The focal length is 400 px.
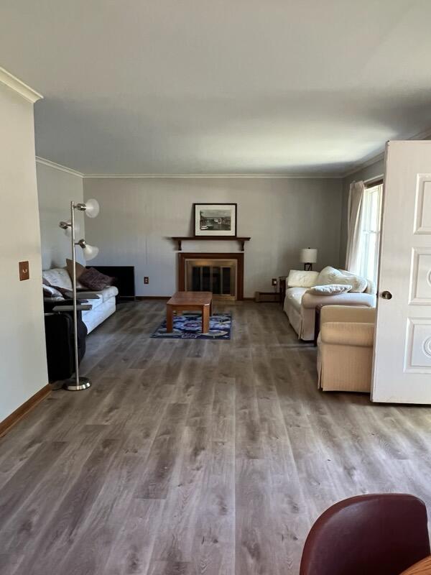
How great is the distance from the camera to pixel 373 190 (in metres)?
5.80

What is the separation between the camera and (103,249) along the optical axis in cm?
775

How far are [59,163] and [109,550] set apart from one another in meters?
5.81

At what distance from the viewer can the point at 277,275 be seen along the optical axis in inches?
302

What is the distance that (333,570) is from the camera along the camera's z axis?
2.75ft

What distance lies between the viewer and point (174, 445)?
2.60 m

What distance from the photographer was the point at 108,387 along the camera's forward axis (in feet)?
11.6

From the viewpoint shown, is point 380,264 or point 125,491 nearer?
point 125,491

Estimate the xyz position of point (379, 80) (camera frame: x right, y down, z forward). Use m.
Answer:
(1.10, -1.39, 2.72)

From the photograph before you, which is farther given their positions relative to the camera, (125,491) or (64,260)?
(64,260)

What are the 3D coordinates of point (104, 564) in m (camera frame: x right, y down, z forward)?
(-0.46, 1.15, 1.68)

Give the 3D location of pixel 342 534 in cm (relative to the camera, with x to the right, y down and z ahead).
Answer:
(27, 53, 86)

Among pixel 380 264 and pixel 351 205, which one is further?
pixel 351 205

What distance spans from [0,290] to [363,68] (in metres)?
2.72

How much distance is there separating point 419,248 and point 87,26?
8.47 ft

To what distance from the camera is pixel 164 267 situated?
25.3 ft

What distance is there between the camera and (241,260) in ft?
25.0

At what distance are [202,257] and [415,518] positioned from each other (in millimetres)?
6830

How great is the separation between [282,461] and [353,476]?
0.41 m

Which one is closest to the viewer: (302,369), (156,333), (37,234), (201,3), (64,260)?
(201,3)

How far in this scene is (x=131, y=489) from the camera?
2.16 metres

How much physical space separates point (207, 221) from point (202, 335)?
2.97 metres

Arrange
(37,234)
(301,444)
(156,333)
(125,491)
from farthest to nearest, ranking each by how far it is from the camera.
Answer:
(156,333), (37,234), (301,444), (125,491)
